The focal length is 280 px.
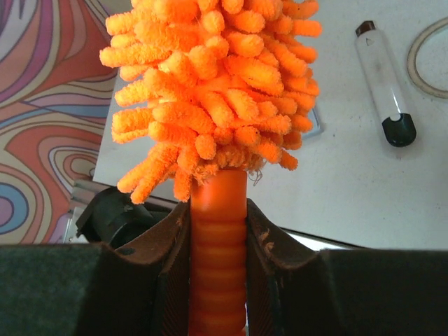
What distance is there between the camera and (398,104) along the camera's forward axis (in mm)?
295

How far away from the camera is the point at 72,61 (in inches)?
23.08

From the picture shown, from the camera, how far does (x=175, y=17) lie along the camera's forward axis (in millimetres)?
93

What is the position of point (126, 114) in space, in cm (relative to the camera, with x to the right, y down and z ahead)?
(-3.5, -2.1, 10.0)

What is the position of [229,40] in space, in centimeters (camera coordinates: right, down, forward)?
(0.2, -4.7, 9.8)

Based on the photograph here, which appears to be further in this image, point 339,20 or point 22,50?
point 22,50

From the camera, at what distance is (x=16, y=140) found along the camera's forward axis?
0.519m

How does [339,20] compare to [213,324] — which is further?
[339,20]

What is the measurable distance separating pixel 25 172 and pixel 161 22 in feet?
1.886

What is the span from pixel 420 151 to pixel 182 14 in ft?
0.980

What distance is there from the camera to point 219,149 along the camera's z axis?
0.104 meters

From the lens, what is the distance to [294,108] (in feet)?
0.361

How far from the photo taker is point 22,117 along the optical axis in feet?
1.715

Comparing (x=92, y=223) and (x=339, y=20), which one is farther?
(x=339, y=20)

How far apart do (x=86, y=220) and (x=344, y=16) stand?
414 millimetres

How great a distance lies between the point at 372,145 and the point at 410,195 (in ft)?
0.215

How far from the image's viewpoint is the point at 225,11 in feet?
0.324
